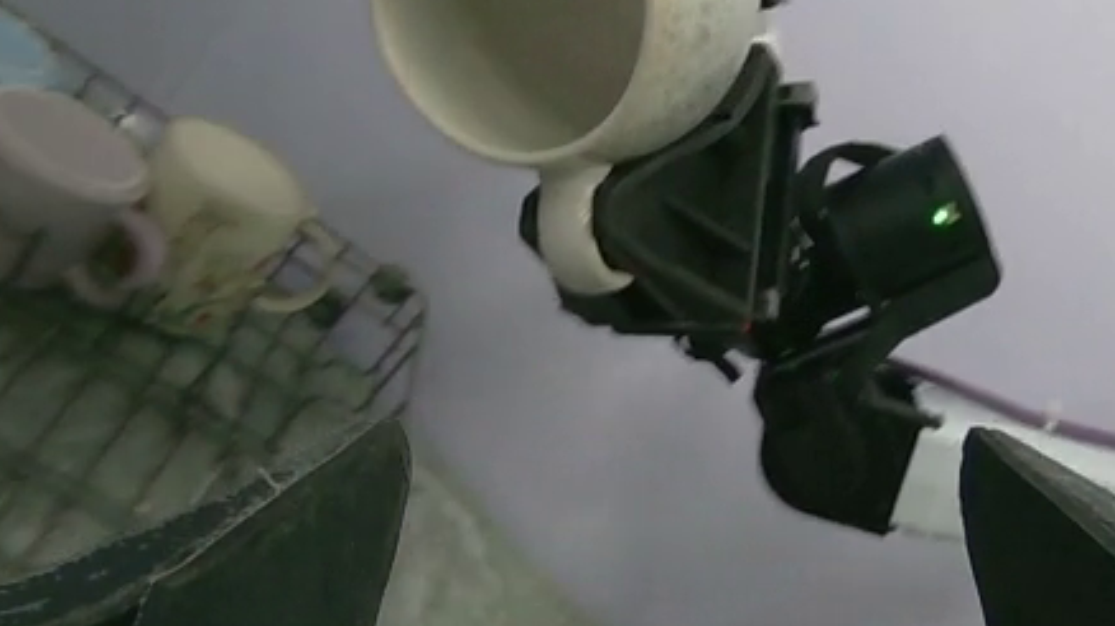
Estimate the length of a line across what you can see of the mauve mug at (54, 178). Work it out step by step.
Actual span ≈ 12.0 cm
Edges: (29, 286), (73, 100)
Apparent span = √((73 − 29)² + (286 − 100)²) = 191 px
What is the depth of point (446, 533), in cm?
73.8
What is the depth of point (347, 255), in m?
0.85
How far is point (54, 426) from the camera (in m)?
0.54
